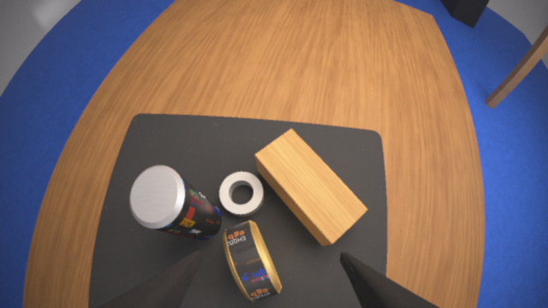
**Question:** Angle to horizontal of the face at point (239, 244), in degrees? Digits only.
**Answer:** 27

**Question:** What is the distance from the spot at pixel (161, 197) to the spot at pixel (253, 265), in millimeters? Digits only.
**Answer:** 97

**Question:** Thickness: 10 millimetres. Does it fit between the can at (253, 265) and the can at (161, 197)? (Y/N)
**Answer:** Y.

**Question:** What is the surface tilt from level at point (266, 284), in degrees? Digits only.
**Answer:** 37

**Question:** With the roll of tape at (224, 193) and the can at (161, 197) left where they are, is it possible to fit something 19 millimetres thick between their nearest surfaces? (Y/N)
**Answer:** N.

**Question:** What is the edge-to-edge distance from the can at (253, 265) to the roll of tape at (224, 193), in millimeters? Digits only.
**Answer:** 19

